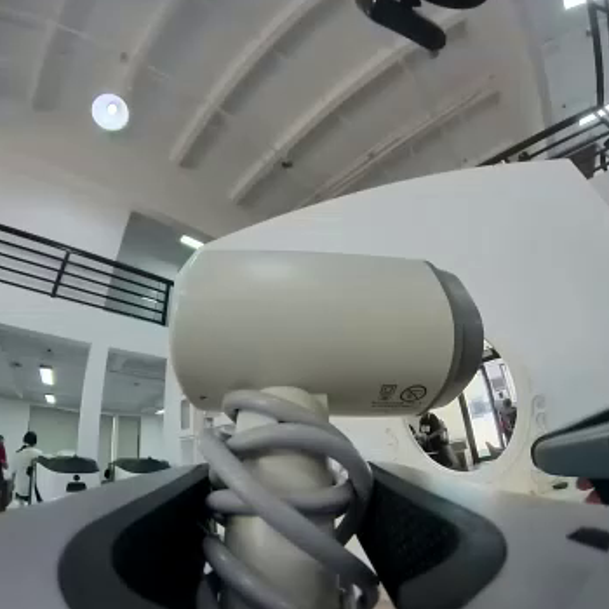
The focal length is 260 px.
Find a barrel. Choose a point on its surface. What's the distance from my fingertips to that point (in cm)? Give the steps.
Where the fingertips would meet: pixel (304, 458), depth ≈ 11.0 cm
Barrel: pixel (321, 326), depth ≈ 7.8 cm
Ahead = object depth - fingertip depth = 7.8 - 11.0 = -3.2 cm
Right of the fingertips ≈ 0.2 cm
Down from the fingertips ≈ -5.7 cm
Distance = sqrt(ahead^2 + right^2 + down^2) = sqrt((-3.2)^2 + 0.2^2 + (-5.7)^2) = 6.5 cm
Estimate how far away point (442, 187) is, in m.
1.134
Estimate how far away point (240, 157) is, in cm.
445.2
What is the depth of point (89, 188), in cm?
323.9
